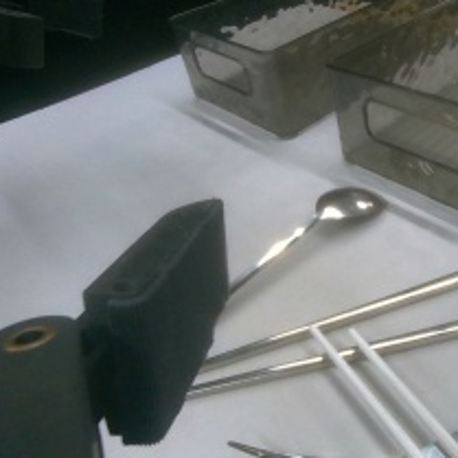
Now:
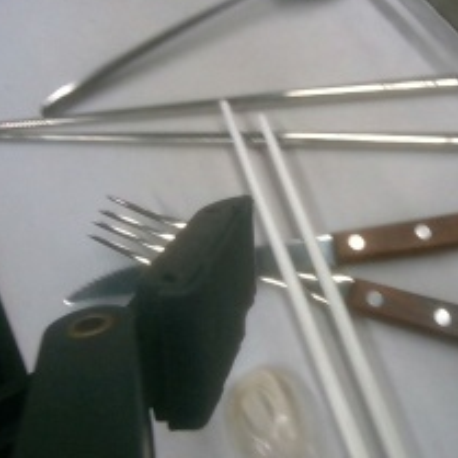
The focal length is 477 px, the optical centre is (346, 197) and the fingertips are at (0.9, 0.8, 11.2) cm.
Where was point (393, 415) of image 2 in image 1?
out of view
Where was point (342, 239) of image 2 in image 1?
out of view
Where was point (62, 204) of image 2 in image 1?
out of view
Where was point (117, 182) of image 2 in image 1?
[220, 432]
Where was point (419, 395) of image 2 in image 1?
out of view
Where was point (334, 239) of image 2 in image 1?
out of view
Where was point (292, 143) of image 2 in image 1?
[383, 350]
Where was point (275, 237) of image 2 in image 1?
[410, 445]
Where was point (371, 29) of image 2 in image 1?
[414, 239]
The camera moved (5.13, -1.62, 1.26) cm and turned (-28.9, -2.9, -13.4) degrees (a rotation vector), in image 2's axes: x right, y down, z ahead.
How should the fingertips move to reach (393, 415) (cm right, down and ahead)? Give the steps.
In image 1: out of view, so can't triangulate
Depth ≈ 17.7 cm
Right of the camera = (x - centre x) * depth / focal length = (393 - 346) * 17.7 / 477 = 1.7 cm
Down from the camera = (y - centre y) * depth / focal length = (415 - 197) * 17.7 / 477 = 8.1 cm
From the fingertips = (right, down, depth) - fingertips = (1.7, 8.1, 17.7) - (0.9, 0.8, 11.2) = (0.8, 7.3, 6.5) cm
If I closed now, would that point be between the fingertips? no
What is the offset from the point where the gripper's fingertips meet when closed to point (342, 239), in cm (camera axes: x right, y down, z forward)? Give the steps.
In image 1: out of view, so can't triangulate
Depth ≈ 19.3 cm
Right of the camera = (x - centre x) * depth / focal length = (342 - 346) * 19.3 / 477 = -0.2 cm
Down from the camera = (y - centre y) * depth / focal length = (239 - 197) * 19.3 / 477 = 1.7 cm
From the fingertips = (right, down, depth) - fingertips = (-0.2, 1.7, 19.3) - (0.9, 0.8, 11.2) = (-1.1, 0.9, 8.1) cm
If I closed now, would that point be between the fingertips? no
